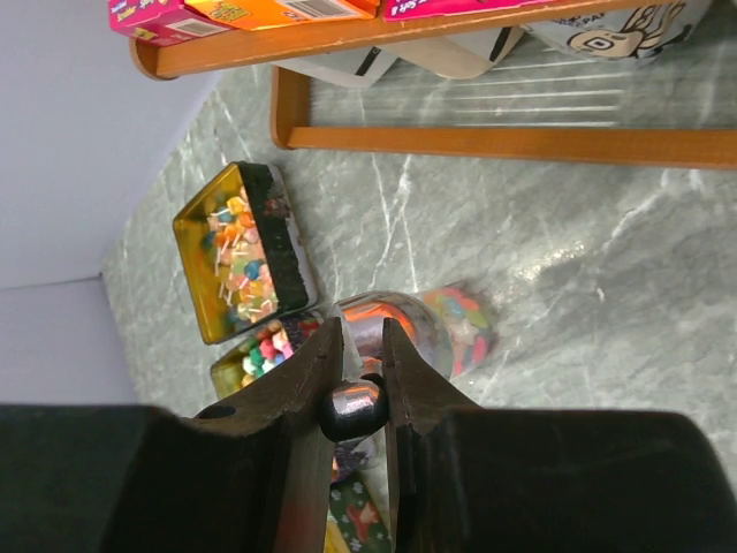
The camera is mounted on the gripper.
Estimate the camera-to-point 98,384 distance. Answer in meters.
Seen from the camera, point 98,384 lies at a depth of 0.859m.
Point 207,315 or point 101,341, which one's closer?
Between point 101,341 and point 207,315, the one more in the foreground is point 207,315.
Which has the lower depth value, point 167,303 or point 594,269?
Of point 167,303 and point 594,269, nearest the camera position is point 594,269.
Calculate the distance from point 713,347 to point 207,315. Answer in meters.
The estimated distance from point 207,315 to point 713,347 is 0.513m.
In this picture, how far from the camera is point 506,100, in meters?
The z-distance from the camera to point 506,100 is 0.335m.
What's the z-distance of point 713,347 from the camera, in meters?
Point 713,347 is at a depth of 0.270m.
